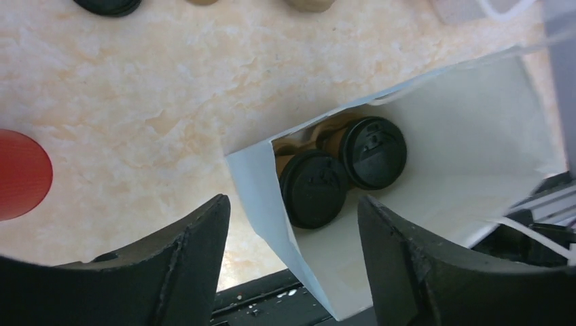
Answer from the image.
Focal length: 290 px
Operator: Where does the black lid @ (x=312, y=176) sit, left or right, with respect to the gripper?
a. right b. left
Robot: a.
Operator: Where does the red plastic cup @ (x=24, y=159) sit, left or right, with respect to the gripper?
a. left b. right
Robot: a.
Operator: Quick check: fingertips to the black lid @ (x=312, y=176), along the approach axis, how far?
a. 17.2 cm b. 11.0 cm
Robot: b.
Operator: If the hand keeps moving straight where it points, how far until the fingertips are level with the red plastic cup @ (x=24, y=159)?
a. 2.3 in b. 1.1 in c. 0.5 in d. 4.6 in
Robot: d.
